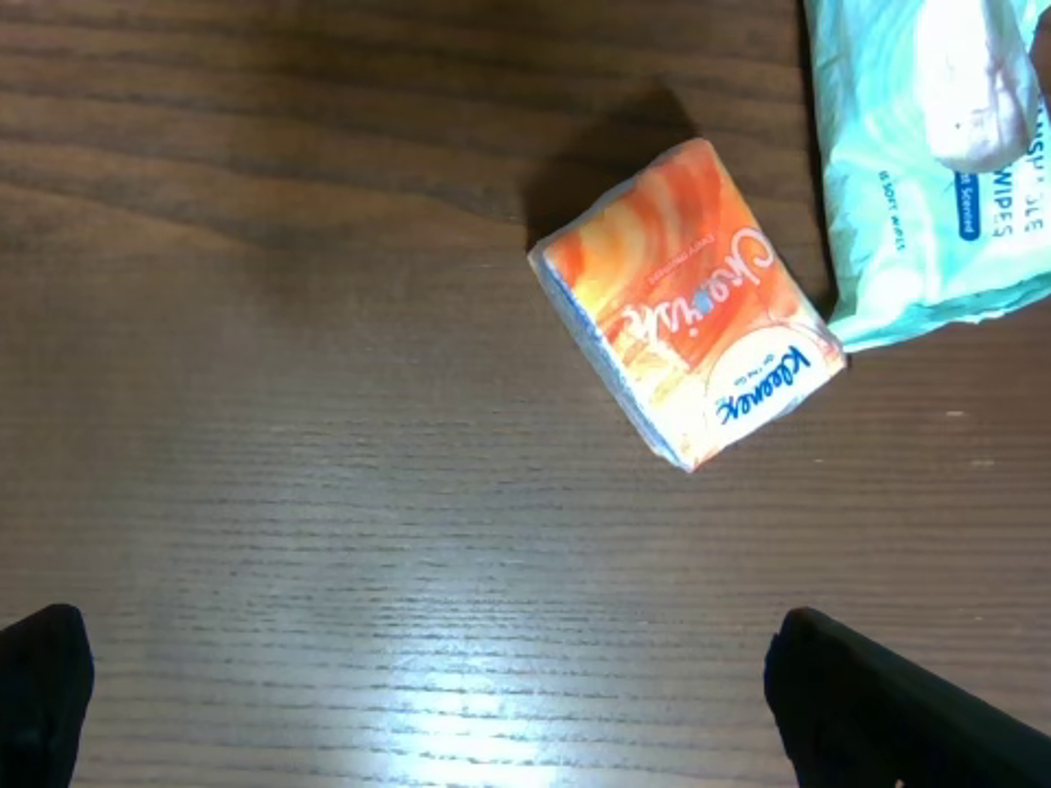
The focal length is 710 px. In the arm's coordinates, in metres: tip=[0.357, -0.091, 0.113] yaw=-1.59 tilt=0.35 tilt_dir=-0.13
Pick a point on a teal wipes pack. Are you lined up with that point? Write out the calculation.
Teal wipes pack: at (960, 244)
Going straight down, the gripper lands at: (409, 464)
Offset right in the image: about 0.140 m
Offset up in the image: about 0.066 m
Image right, in the arm's axes = (cos(yaw), sin(yaw)) = (cos(-1.59), sin(-1.59)) = (-0.019, -1.000)
Image up, in the arm's axes = (-sin(yaw), cos(yaw)) = (1.000, -0.019)
Move = offset right * image right + offset up * image up = 0.140 * (-0.019, -1.000) + 0.066 * (1.000, -0.019) = (0.063, -0.141) m
New position = tip + move = (0.357, -0.091) + (0.063, -0.141) = (0.420, -0.232) m
Length of the move = sqrt(0.063^2 + (-0.141)^2) = 0.154 m
Lined up (within 0.02 m)? 0.154 >= 0.02, so no
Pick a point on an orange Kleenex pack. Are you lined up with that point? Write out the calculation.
Orange Kleenex pack: at (708, 342)
Going straight down, the gripper lands at: (409, 464)
Offset right in the image: about 0.075 m
Offset up in the image: about 0.039 m
Image right, in the arm's axes = (cos(yaw), sin(yaw)) = (cos(-1.59), sin(-1.59)) = (-0.019, -1.000)
Image up, in the arm's axes = (-sin(yaw), cos(yaw)) = (1.000, -0.019)
Move = offset right * image right + offset up * image up = 0.075 * (-0.019, -1.000) + 0.039 * (1.000, -0.019) = (0.038, -0.076) m
New position = tip + move = (0.357, -0.091) + (0.038, -0.076) = (0.395, -0.167) m
Length of the move = sqrt(0.038^2 + (-0.076)^2) = 0.085 m
Lined up (within 0.02 m)? 0.085 >= 0.02, so no
